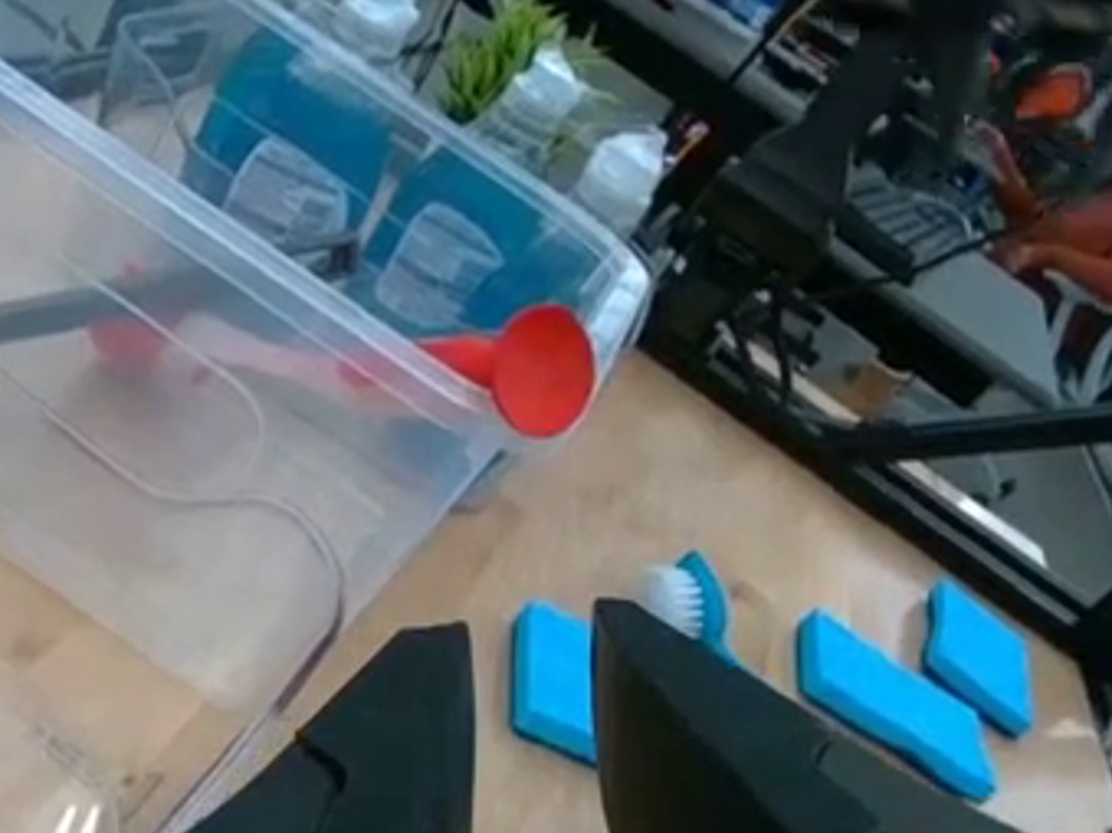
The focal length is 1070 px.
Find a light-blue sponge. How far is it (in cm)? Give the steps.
Location: (861, 687)
Opposite edges: (798, 644), (991, 769)
Size in the image = sqrt((991 - 798)^2 + (769 - 644)^2) = 230 px
Actual size: about 11.0 cm
Depth = focal length * actual size / size in the image = 1070 * 11.0 / 230 = 51.2 cm
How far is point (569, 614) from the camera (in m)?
0.437
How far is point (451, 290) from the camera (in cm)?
45.3
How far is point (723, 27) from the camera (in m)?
1.228
